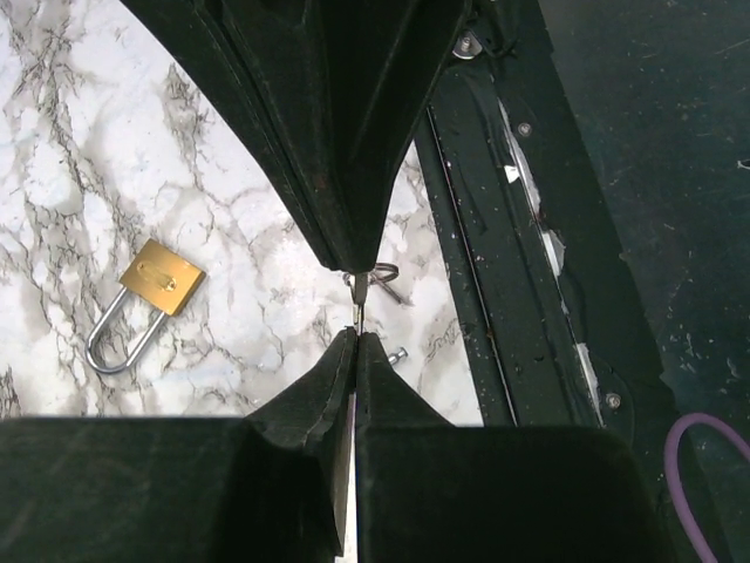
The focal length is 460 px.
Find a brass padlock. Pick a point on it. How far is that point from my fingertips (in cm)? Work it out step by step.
Where the fingertips would meet: pixel (358, 345), depth ≈ 14.9 cm
Brass padlock: pixel (159, 276), depth ≈ 37.8 cm
Forward = object depth - fingertip depth = 37.8 - 14.9 = 22.9 cm
Right of the fingertips ≈ -17.4 cm
Down from the fingertips ≈ -2.8 cm
Straight-line distance = √(forward² + right² + down²) = √(22.9² + (-17.4)² + (-2.8)²) = 28.9 cm
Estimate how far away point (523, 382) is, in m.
0.368
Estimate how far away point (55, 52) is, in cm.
44.3
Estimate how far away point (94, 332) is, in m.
0.375
